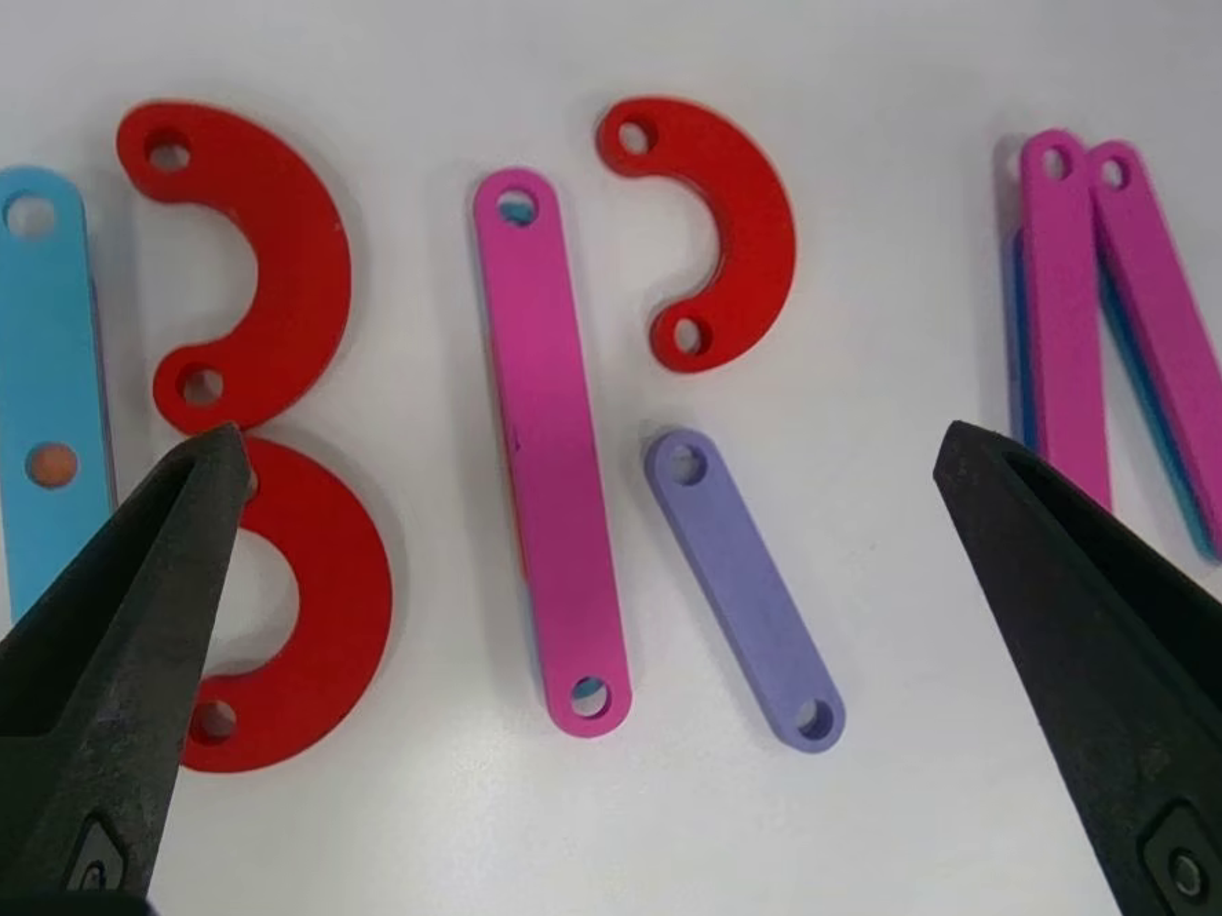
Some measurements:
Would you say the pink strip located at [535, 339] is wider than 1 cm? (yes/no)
Yes.
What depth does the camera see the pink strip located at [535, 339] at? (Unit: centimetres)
20.7 cm.
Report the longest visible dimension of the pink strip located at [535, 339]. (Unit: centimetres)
13.2 cm.
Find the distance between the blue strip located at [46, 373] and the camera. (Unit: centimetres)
17.8 cm.
